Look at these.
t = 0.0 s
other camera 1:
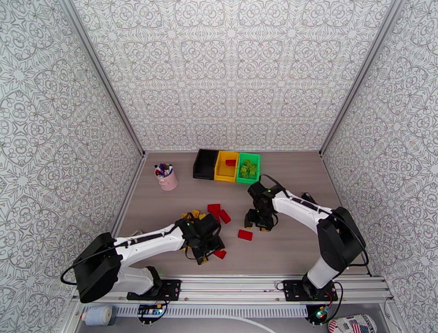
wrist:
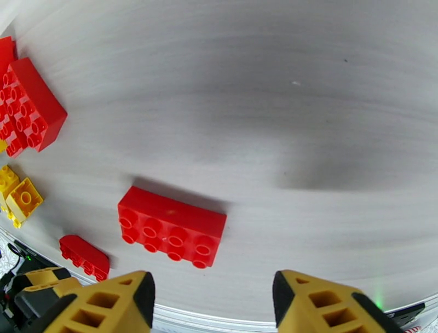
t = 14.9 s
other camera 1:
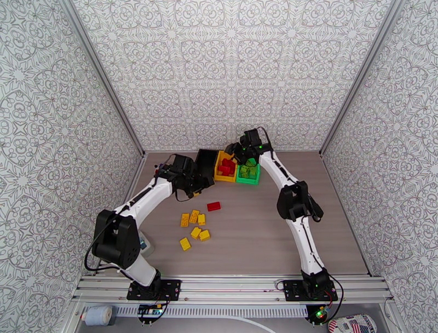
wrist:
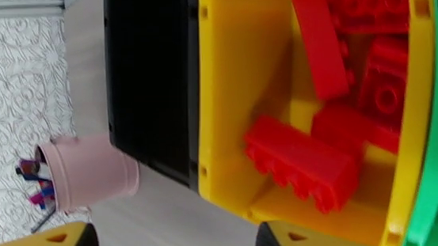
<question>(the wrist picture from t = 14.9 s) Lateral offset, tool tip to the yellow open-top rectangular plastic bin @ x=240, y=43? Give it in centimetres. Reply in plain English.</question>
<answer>Roughly 3.0 centimetres right for the yellow open-top rectangular plastic bin @ x=240, y=43.</answer>
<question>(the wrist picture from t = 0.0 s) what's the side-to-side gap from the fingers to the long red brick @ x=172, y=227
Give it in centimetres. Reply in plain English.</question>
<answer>2.7 centimetres left, roughly.</answer>
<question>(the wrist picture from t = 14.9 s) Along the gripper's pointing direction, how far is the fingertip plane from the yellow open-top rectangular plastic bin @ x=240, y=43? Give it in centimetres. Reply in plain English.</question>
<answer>Estimated 11.5 centimetres.</answer>
